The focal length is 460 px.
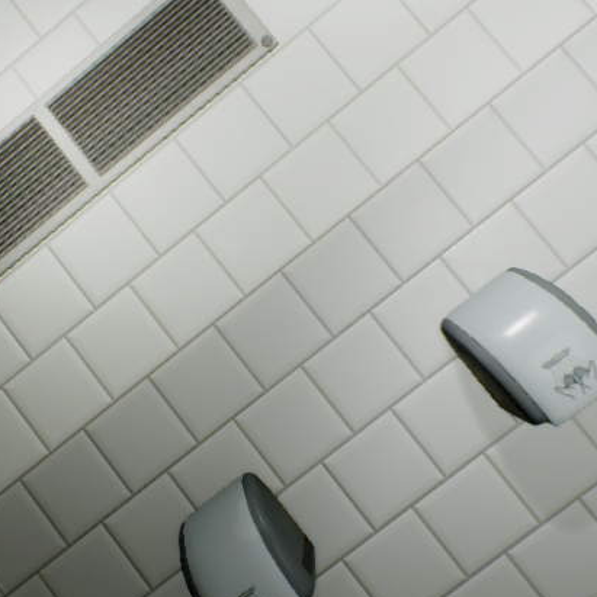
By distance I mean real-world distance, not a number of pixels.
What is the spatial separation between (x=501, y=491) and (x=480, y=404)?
0.25 metres

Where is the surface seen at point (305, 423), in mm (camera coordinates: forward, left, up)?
(1355, -17, -356)

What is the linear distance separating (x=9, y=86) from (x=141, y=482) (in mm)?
1257

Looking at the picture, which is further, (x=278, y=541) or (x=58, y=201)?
(x=58, y=201)

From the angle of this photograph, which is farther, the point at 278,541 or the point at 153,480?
the point at 153,480

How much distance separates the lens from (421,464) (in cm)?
135

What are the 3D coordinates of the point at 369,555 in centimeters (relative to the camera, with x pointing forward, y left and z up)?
(136, -20, -73)

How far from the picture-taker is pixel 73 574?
1.38 metres

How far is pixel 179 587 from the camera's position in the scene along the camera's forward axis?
1376 mm

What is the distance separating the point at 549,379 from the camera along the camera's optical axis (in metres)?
1.12

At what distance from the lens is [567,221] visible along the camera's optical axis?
1.33 m

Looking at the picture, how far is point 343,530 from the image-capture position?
1.36 meters

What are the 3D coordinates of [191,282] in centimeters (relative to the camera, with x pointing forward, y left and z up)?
(135, 32, 5)

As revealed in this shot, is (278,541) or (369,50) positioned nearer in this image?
(278,541)

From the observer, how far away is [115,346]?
1356 mm

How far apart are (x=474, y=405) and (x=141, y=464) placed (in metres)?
0.97

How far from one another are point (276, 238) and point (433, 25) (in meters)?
0.75

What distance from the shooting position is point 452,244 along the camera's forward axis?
133cm

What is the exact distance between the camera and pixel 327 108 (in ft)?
4.35

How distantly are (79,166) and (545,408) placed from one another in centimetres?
140

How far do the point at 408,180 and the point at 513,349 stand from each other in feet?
1.73
